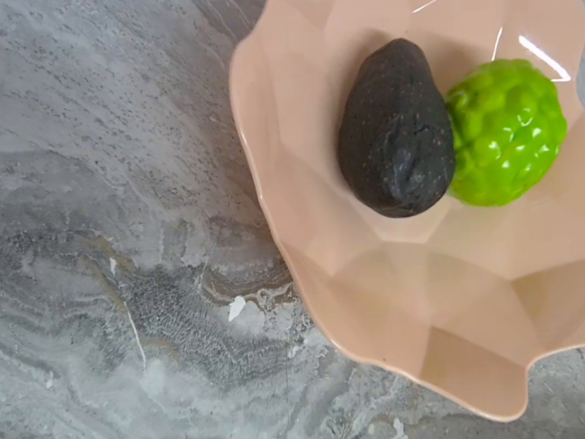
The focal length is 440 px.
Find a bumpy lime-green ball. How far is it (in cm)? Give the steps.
Position in the image: (508, 121)
Edge pixels: (453, 134), (566, 128)
Apparent size = √((566 − 453)² + (134 − 128)²) = 113 px
Real size ≈ 5.8 cm
Depth = focal length × real size / apparent size = 440 × 5.8 / 113 = 22.6 cm
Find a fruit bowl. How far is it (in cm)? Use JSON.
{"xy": [447, 294], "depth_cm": 25.4}
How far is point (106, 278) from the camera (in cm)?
19.9
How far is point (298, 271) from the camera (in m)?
0.173
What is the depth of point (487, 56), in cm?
26.1
